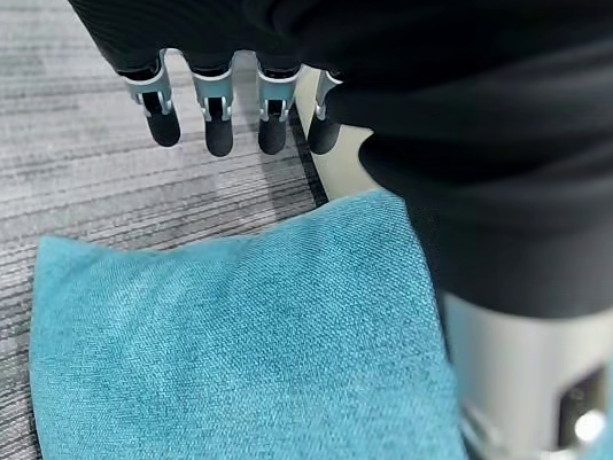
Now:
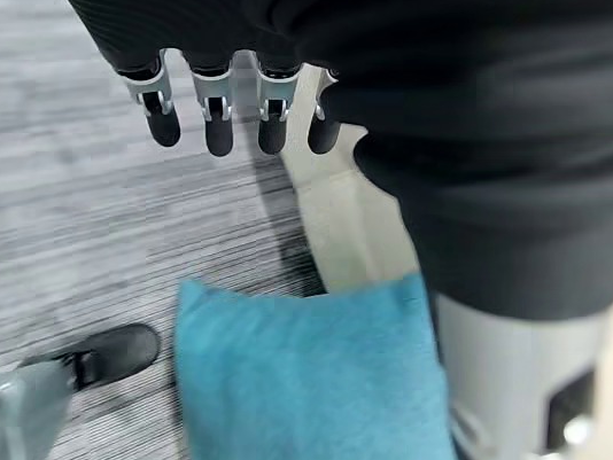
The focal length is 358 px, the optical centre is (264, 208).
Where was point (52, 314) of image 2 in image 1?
out of view
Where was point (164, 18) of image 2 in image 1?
on the gripper
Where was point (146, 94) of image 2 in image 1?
on the gripper
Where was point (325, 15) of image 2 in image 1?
on the gripper
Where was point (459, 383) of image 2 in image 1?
on the gripper
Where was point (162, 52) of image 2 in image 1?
on the gripper
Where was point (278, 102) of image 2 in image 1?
on the gripper
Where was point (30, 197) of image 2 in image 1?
out of view
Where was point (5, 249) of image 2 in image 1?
out of view
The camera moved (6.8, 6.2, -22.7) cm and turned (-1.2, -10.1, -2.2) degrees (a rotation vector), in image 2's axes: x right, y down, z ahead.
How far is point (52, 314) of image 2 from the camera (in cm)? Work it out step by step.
Match in image 1: out of view, so can't triangulate
Estimated depth ≈ 49.4 cm
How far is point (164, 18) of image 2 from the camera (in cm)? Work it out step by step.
Match in image 1: it moves with the camera, so can't triangulate
Estimated depth ≈ 8.5 cm
